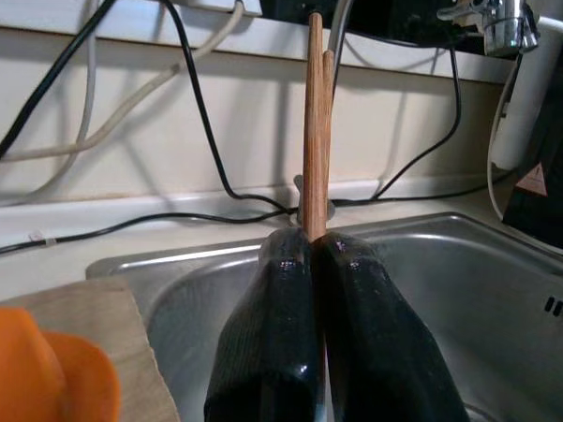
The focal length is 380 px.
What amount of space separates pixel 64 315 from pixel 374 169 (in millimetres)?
466

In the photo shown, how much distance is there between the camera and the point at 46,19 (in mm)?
315

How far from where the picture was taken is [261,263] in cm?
7.9

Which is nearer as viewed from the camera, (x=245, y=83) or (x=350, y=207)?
(x=245, y=83)

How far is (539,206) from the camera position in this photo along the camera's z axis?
531mm

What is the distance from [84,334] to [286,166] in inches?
13.00

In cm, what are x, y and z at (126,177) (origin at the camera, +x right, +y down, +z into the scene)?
(-17.3, -3.7, 42.5)

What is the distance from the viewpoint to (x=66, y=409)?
16.9 cm

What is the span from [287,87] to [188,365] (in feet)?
1.12

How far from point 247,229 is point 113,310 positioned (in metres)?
0.21

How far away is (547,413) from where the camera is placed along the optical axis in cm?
46.4

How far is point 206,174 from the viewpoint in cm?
47.0

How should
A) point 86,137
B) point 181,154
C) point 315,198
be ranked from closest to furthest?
point 315,198
point 86,137
point 181,154

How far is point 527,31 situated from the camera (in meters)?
0.26

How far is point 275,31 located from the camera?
1.331 ft

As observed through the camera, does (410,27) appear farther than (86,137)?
Yes

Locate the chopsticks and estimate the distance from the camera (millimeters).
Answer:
(316,127), 119 millimeters

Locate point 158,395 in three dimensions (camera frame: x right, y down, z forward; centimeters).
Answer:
(-7.4, 11.2, 22.8)
